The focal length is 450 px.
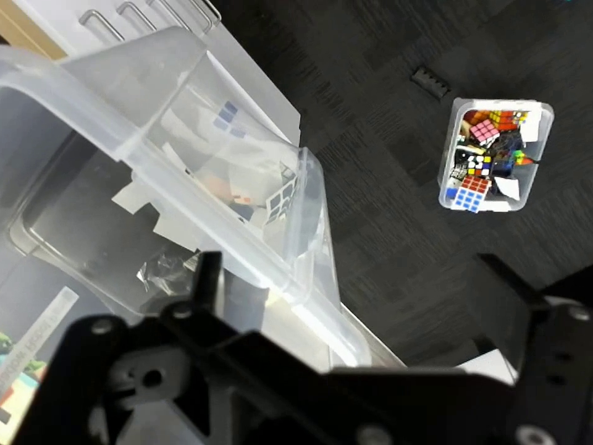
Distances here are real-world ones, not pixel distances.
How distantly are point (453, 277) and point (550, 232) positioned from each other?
34.8 cm

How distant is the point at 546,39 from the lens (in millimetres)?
1305

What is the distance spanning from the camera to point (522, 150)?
1.323 m

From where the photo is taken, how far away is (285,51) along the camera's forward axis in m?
1.348

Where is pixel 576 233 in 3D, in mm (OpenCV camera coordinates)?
(946, 39, 1620)

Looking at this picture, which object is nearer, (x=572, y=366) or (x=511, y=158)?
(x=572, y=366)

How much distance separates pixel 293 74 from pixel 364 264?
0.745 metres

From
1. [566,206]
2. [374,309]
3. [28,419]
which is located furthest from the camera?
[374,309]

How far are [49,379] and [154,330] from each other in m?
0.028

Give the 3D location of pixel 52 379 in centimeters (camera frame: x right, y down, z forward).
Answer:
(-4.8, 3.1, 8.6)

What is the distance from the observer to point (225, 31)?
3.840ft

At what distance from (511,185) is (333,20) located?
70.0cm

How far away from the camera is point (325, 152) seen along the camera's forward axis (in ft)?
4.947

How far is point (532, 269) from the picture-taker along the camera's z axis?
1.701m

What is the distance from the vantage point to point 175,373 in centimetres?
11.2

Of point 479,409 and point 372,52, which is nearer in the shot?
point 479,409

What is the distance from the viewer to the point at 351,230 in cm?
165.3

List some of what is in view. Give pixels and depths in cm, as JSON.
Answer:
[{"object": "dark floor", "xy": [388, 265], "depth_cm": 172.0}, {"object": "small tub", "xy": [527, 176], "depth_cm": 134.8}]
